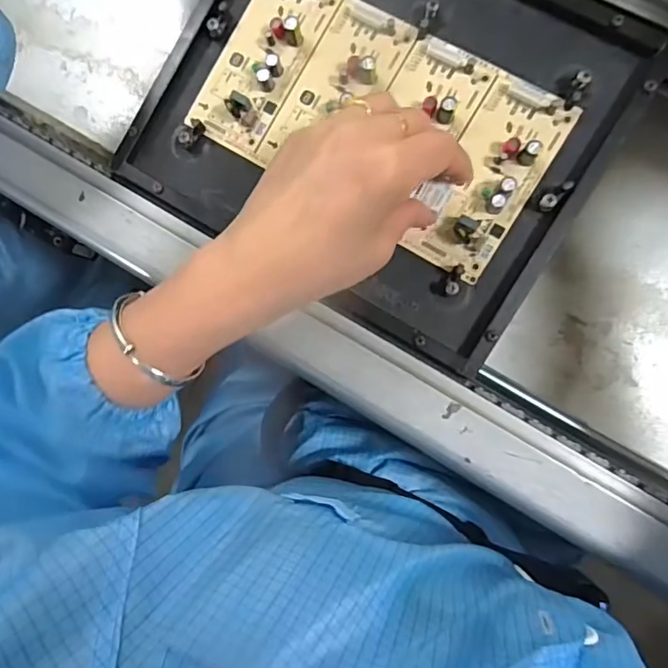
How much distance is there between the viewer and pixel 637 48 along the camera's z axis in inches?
13.07

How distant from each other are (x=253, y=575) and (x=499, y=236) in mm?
247

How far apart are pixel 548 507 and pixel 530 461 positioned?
3.0 centimetres

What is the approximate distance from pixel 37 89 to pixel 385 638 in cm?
51.9

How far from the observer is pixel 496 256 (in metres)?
0.341

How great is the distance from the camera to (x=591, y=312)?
440 millimetres

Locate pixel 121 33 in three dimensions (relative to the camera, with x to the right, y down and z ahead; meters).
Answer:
(-0.202, -0.284, 0.462)

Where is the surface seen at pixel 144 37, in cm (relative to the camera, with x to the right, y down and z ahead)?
(-18.0, -27.9, 46.2)

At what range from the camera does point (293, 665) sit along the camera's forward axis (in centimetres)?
18.7

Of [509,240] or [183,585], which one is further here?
[509,240]

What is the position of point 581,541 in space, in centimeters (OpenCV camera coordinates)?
(14.7, 12.4, 33.4)

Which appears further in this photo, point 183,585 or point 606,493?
point 606,493

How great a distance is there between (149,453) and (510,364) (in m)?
0.284

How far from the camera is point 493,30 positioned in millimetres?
339

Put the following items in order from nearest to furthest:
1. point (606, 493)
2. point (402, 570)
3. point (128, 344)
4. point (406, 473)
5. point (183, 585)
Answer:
point (183, 585), point (402, 570), point (128, 344), point (606, 493), point (406, 473)

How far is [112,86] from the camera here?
458 mm

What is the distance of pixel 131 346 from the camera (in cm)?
26.8

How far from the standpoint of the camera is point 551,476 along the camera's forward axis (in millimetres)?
330

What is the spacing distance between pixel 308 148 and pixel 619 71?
0.220 metres

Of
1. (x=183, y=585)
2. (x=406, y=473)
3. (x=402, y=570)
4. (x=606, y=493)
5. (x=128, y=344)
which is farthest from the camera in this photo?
(x=406, y=473)

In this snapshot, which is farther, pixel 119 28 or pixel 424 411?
pixel 119 28

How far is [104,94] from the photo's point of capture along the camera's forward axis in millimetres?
456

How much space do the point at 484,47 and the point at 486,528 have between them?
34.7 cm
